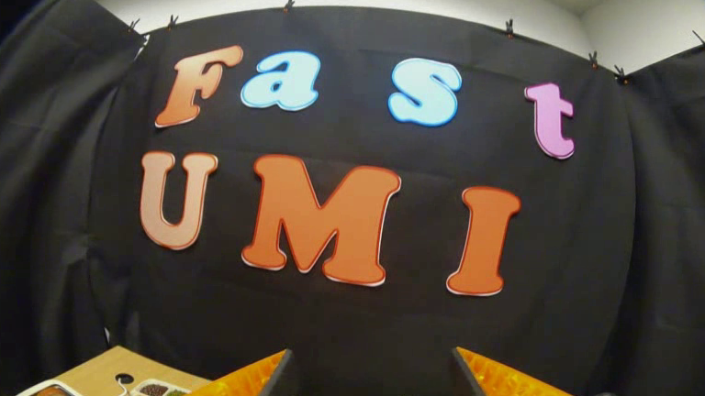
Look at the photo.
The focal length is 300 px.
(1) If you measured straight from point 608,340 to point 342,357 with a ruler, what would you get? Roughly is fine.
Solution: 35 inches
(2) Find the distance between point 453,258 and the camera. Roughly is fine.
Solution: 28 inches
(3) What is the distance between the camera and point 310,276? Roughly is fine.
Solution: 28 inches
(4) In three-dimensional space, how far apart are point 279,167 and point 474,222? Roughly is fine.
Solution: 20 inches
